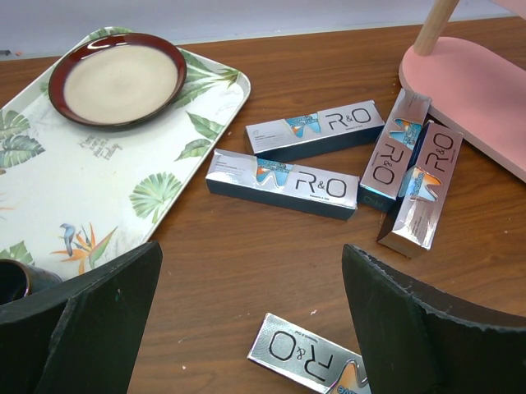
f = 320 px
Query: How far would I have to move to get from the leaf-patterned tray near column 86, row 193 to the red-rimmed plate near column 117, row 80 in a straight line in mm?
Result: About 195 mm
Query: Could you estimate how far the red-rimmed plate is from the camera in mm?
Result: About 493 mm
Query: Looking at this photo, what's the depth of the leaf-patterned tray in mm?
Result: About 415 mm
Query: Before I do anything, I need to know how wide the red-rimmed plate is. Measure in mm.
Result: About 200 mm
